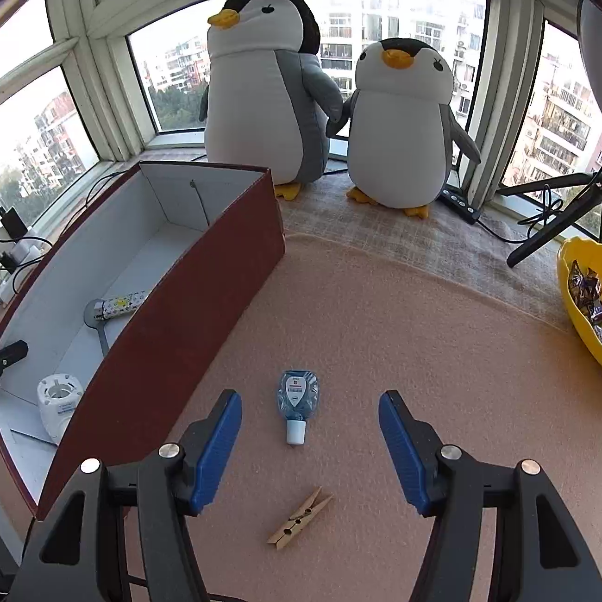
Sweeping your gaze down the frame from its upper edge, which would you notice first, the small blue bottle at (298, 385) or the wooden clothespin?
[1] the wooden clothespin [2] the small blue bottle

[2]

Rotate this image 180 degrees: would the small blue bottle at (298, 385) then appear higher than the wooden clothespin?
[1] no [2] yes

[1]

